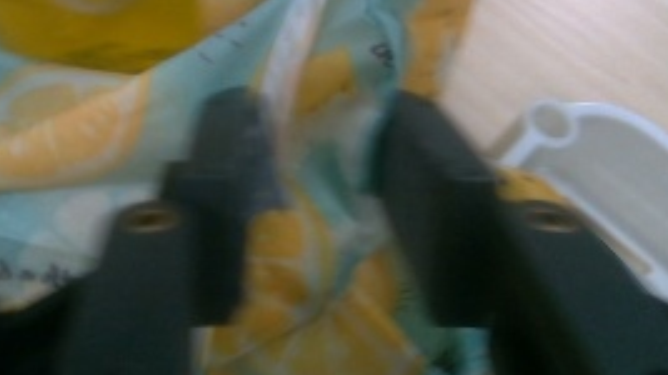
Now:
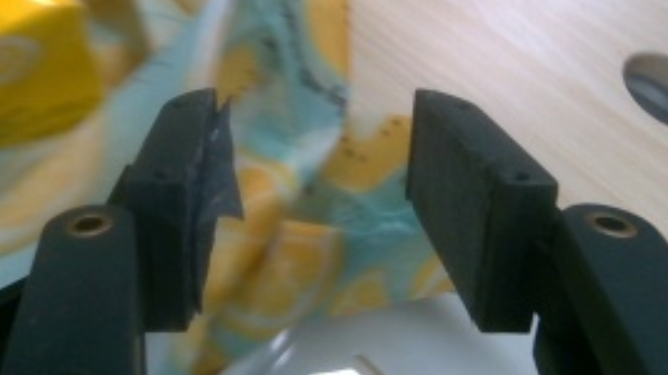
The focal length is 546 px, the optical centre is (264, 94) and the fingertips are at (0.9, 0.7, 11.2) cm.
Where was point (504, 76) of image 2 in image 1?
[628, 22]
